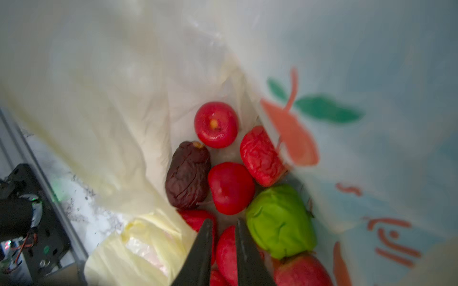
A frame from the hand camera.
1. Estimate depth: the wrinkled red apple near x=303, y=271.
Estimated at 15.1 centimeters.
2. What's the camera depth reading for the dark purple wrinkled fruit?
Roughly 19.4 centimeters.
3. Measure the width of the dark purple wrinkled fruit from the image.
I'd estimate 4.9 centimeters.
